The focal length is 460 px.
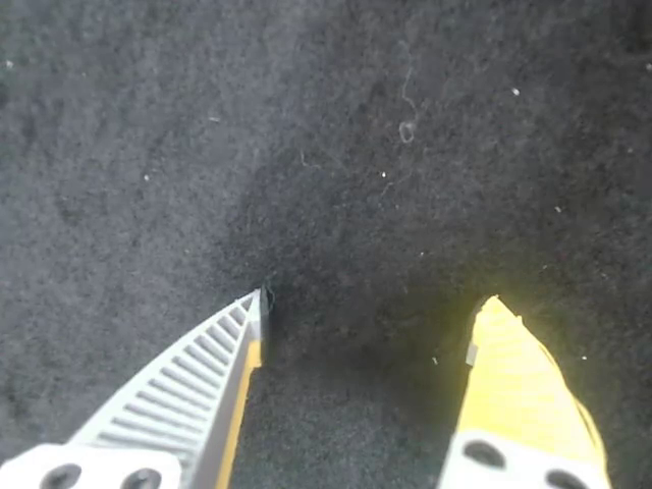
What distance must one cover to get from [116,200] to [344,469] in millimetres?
100

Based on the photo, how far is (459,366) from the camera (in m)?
0.129

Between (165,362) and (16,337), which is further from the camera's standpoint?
(16,337)

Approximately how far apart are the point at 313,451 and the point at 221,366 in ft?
0.187

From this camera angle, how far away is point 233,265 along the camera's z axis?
0.126 m

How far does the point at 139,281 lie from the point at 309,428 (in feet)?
0.211

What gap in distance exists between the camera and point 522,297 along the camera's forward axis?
125 millimetres

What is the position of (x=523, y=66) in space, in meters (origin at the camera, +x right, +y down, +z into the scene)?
(0.050, -0.044, 0.116)

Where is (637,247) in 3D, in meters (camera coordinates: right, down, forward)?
(0.082, 0.001, 0.121)

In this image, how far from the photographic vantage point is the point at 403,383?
0.429ft

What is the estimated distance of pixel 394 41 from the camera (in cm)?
11.6

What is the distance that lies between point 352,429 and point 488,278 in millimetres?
58

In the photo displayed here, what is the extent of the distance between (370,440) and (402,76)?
0.333ft

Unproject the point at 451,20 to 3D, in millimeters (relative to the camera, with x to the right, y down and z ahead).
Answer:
(31, -56, 116)

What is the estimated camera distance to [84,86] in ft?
0.398

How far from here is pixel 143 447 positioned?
7.6 centimetres

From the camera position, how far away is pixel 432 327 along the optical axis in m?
0.128

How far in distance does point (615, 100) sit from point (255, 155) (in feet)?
0.305

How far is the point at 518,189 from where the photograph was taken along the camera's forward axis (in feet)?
0.396
